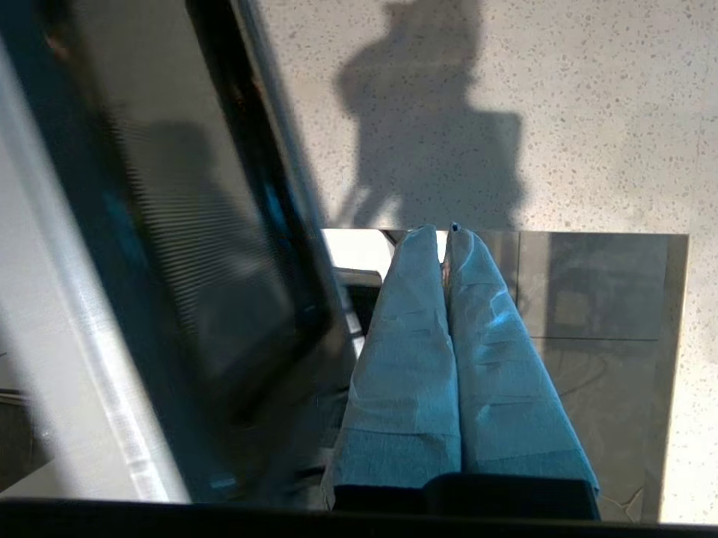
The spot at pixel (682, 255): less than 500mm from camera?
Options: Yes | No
Yes
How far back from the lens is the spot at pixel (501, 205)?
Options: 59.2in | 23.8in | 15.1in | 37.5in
15.1in
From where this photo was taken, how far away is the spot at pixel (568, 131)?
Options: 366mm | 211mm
366mm
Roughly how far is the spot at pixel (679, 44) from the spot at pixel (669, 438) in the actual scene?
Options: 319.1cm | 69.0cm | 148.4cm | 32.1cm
32.1cm
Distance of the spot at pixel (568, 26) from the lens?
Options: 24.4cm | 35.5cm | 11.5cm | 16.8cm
35.5cm
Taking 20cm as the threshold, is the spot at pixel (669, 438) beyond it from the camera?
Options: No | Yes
Yes
